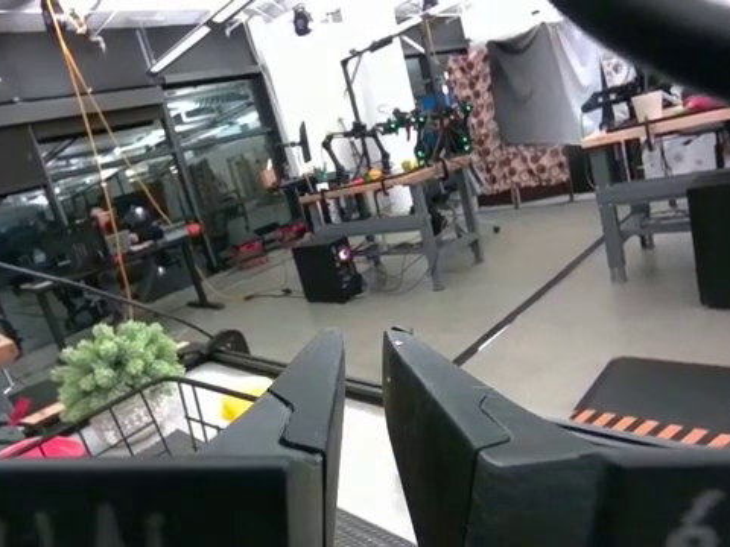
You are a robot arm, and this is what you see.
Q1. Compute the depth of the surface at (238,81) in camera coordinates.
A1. Around 206.2 in.

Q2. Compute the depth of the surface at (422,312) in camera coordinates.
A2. Around 125.6 in.

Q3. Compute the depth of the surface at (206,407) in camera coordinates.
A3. Around 24.9 in.

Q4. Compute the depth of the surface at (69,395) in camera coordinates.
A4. Around 21.5 in.

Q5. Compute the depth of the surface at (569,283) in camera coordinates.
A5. Around 118.8 in.

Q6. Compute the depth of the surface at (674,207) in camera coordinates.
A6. Around 113.7 in.

